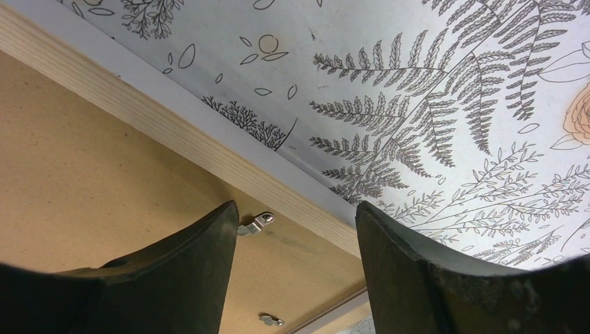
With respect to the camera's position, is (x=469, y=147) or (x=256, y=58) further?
(x=469, y=147)

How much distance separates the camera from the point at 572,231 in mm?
194

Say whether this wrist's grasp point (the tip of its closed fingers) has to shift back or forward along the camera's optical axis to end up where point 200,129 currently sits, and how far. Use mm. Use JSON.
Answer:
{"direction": "back", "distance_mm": 29}

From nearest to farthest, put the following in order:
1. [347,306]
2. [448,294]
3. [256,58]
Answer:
[448,294]
[256,58]
[347,306]

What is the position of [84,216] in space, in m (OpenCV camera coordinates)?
(-0.106, 0.023, 0.148)

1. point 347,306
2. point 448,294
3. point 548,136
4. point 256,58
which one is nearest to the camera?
point 448,294

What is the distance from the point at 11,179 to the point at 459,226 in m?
0.235

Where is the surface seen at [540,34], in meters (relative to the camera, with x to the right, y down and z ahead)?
(0.096, -0.054, 0.118)

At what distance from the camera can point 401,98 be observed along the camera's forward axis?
0.132 m

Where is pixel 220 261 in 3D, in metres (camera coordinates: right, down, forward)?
(-0.030, 0.036, 0.118)

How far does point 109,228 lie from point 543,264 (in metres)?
0.284

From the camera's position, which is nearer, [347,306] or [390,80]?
[390,80]

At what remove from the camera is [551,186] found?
0.554ft

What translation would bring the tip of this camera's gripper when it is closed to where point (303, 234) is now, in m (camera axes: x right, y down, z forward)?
(0.004, 0.017, 0.016)

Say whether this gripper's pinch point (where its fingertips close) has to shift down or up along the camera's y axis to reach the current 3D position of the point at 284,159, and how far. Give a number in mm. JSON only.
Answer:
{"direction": "up", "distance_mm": 24}

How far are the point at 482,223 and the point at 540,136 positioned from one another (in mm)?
62

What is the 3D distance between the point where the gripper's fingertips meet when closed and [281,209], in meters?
0.007

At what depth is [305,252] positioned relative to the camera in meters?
0.175

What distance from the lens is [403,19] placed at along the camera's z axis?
0.112 m

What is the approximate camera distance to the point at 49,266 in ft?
0.558

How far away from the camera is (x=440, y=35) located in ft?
0.383

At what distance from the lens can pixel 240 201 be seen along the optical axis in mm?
149

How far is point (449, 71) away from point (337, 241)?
101mm

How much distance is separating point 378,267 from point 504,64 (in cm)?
10.0

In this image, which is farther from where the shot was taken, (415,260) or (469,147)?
(469,147)

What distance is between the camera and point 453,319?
5.7 centimetres

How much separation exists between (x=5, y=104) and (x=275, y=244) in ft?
0.430
